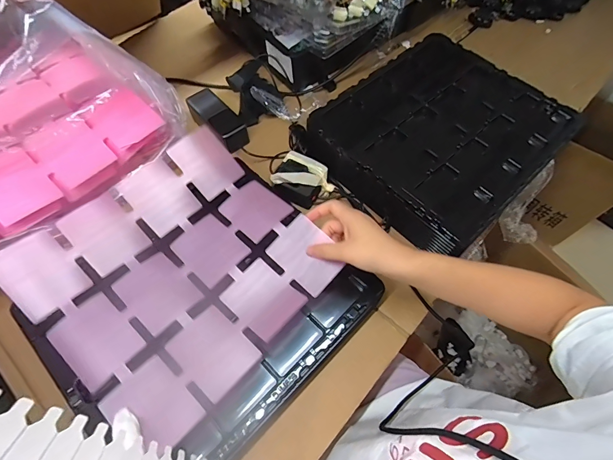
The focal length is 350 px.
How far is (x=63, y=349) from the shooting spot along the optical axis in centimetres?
40.6

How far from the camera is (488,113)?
0.607m

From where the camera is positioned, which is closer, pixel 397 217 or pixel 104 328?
pixel 104 328

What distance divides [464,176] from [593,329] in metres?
0.296

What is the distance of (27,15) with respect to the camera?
20.01 inches

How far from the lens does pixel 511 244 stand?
2.803ft

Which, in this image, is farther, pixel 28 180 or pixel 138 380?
pixel 28 180

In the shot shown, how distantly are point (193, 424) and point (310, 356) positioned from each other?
0.486ft

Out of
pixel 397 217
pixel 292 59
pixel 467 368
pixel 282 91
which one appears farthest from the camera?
pixel 467 368

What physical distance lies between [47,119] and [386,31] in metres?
0.573

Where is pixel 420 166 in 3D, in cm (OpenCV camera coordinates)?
(18.6, -10.3, 56.1)

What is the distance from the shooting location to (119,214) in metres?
0.472

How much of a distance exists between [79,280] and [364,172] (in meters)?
0.418

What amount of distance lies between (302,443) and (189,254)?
282mm

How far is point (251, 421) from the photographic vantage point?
0.399 meters

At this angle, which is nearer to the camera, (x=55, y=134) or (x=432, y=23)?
(x=55, y=134)

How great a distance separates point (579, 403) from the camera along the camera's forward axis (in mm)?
265

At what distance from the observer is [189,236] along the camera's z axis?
0.485 m

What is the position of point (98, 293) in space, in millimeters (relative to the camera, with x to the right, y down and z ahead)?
(-252, 77, 434)

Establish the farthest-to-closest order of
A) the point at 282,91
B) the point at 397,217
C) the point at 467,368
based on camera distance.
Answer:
the point at 467,368, the point at 282,91, the point at 397,217

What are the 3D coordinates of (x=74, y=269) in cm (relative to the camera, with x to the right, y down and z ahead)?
(-28.2, 4.8, 43.7)

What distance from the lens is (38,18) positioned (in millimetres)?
534

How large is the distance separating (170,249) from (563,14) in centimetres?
106.1
